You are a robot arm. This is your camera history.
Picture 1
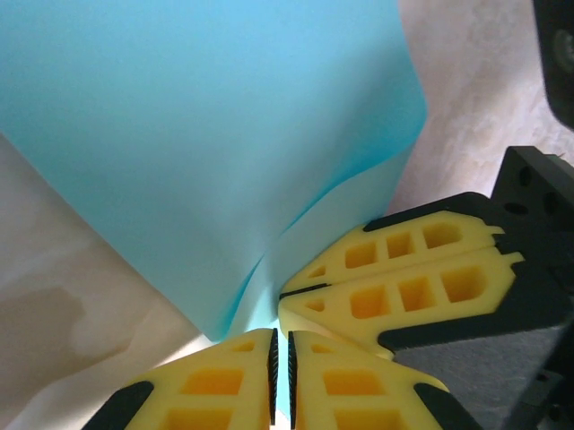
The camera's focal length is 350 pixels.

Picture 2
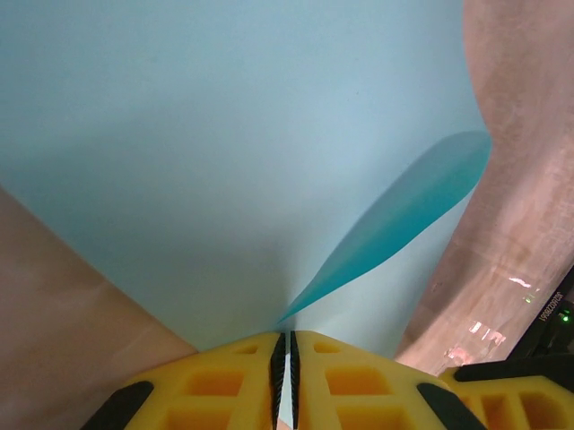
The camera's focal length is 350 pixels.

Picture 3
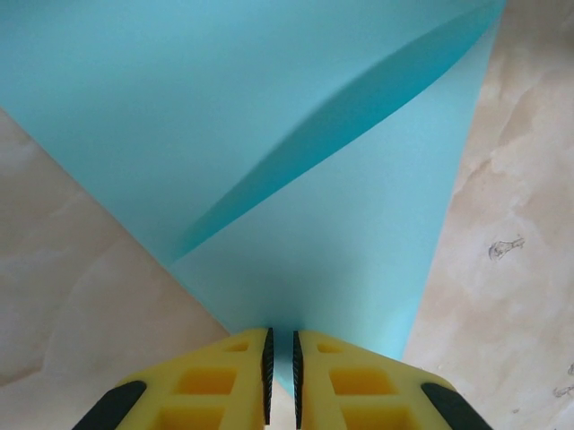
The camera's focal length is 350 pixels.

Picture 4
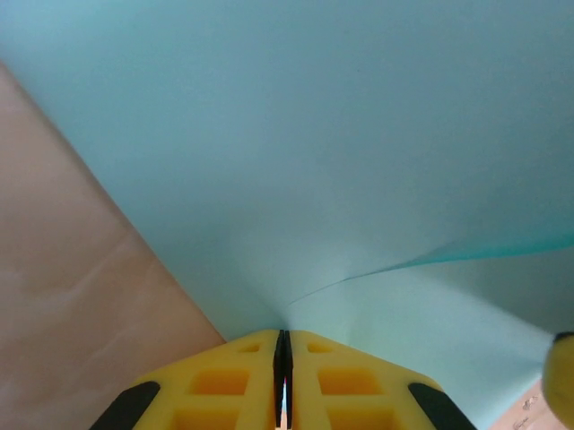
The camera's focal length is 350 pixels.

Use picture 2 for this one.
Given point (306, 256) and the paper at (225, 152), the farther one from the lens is point (306, 256).
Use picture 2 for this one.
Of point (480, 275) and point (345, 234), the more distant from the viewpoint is point (480, 275).
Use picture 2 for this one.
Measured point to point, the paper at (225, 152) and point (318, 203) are one inch apart.
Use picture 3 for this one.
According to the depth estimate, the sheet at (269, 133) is three inches from the camera.
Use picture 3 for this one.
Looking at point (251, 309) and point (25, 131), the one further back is point (251, 309).
